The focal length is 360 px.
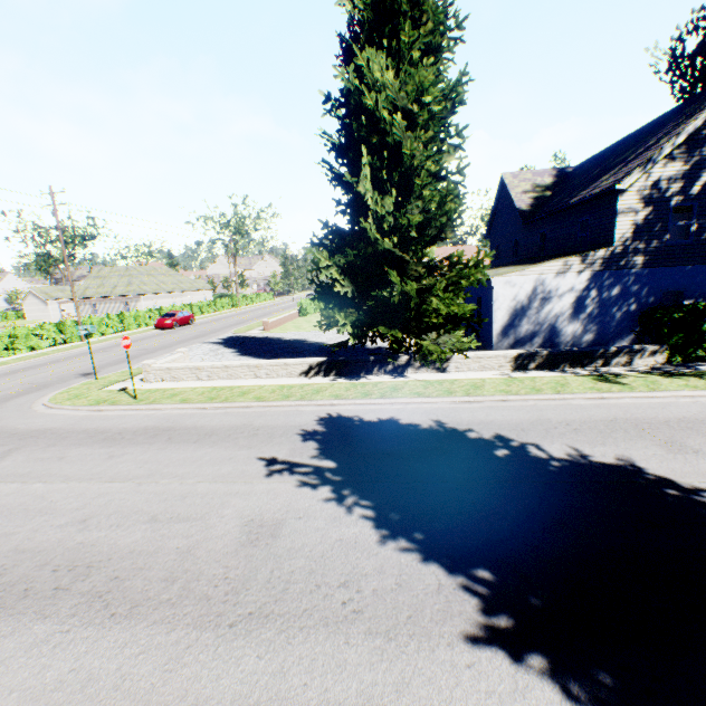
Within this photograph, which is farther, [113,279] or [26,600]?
[113,279]

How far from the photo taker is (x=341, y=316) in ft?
40.3

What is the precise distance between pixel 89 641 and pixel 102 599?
62 centimetres

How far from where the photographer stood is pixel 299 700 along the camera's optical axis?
11.2 ft

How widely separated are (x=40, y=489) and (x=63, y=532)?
2105 millimetres

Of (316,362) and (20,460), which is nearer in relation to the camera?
(20,460)

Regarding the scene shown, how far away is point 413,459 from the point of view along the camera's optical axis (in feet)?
25.2

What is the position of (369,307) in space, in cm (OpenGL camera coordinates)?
(63, 176, -1396)

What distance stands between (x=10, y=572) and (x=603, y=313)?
795 inches

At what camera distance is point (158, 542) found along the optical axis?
18.6ft

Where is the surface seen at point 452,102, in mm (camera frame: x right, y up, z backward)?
(3470, 8712, -12414)

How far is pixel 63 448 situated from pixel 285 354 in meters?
11.2

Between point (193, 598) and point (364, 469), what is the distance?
3.68 m

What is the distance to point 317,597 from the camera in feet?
14.8

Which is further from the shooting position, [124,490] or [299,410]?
[299,410]

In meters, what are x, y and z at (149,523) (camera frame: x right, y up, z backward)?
(-3.50, -2.92, -6.14)

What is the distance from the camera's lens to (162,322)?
34771 mm

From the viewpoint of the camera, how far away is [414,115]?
1150cm

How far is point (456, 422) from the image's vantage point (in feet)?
30.9

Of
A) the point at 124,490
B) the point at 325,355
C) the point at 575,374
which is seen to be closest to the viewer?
the point at 124,490

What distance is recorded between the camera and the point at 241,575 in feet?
16.1

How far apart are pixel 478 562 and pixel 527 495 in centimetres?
193

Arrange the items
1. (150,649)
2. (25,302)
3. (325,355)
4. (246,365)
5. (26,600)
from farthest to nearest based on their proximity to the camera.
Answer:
1. (25,302)
2. (325,355)
3. (246,365)
4. (26,600)
5. (150,649)
